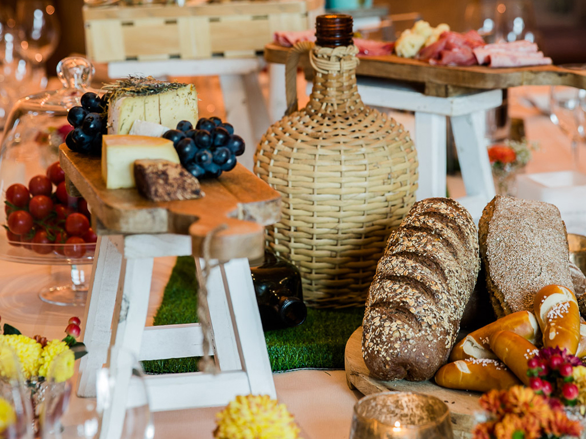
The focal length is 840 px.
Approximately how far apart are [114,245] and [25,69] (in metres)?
1.70

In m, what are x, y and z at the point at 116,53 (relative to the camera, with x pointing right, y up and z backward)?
(-0.40, 0.37, -1.91)

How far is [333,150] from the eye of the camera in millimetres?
1286

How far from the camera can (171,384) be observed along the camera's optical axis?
0.95m

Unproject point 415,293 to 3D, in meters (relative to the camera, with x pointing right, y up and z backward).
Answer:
(0.15, -0.09, -1.03)

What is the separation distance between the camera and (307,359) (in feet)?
3.80

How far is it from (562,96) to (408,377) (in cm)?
117

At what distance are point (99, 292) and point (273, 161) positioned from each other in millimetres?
379

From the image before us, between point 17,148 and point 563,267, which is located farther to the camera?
point 17,148

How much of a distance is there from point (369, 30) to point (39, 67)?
3.57ft

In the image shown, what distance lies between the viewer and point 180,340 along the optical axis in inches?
45.5

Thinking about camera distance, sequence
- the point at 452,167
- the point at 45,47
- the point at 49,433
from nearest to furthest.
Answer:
the point at 49,433 < the point at 452,167 < the point at 45,47

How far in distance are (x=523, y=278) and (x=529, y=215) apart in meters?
0.12

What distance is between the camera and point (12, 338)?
94 centimetres

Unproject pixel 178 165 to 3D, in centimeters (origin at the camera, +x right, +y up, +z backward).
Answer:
(-12, 6, -87)

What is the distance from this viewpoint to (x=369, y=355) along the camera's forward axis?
1.00 m

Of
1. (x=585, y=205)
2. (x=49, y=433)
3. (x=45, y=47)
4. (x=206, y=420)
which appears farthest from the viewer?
(x=45, y=47)

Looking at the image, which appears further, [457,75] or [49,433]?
[457,75]

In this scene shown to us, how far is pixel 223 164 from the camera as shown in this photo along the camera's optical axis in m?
0.91

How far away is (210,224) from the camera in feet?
2.47

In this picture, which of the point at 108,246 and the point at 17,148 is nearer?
the point at 108,246

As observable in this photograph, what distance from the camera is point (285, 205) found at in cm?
132

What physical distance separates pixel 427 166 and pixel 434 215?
406mm
